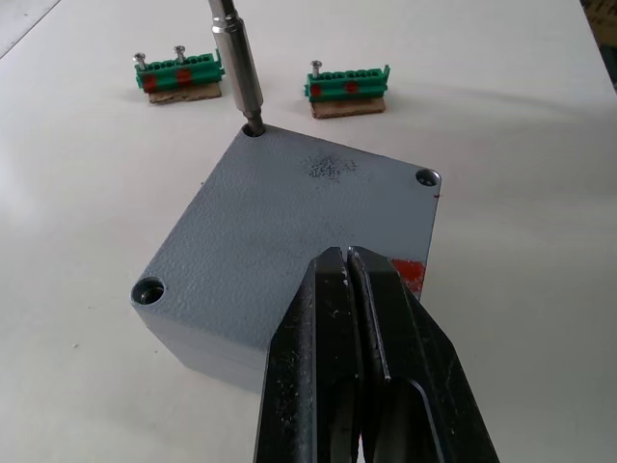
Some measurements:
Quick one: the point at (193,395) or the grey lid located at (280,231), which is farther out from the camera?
The point at (193,395)
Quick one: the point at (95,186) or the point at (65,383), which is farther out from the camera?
The point at (95,186)
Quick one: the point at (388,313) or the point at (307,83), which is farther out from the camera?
The point at (307,83)
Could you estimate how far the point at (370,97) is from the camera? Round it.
About 23 cm
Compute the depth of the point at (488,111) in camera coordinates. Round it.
About 23 cm
